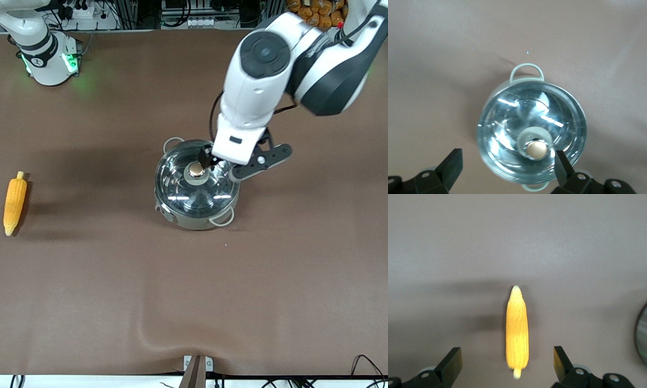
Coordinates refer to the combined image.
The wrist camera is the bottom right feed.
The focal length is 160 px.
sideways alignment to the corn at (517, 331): right: 1 centimetre
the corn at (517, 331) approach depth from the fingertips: 15 centimetres
